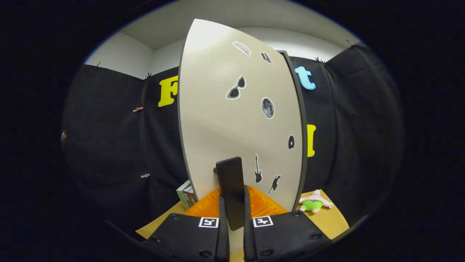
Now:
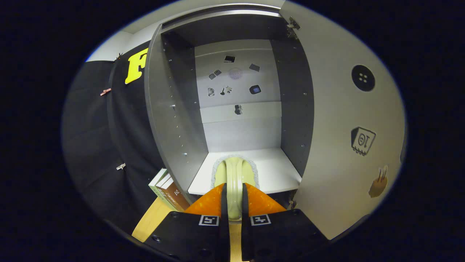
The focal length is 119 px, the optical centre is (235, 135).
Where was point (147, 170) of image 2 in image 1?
[169, 182]
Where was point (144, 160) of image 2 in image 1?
[168, 173]
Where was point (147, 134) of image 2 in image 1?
[175, 152]
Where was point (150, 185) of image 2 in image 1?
[177, 189]
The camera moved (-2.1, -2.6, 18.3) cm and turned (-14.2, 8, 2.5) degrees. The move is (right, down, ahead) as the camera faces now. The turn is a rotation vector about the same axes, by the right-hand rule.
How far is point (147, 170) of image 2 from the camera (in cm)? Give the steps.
Match in image 1: (169, 182)
Lens distortion: too large to triangulate
Depth by eye ≈ 69.6 cm
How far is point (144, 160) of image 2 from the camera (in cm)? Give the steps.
Match in image 1: (168, 173)
Lens distortion: too large to triangulate
Depth by eye ≈ 66.6 cm
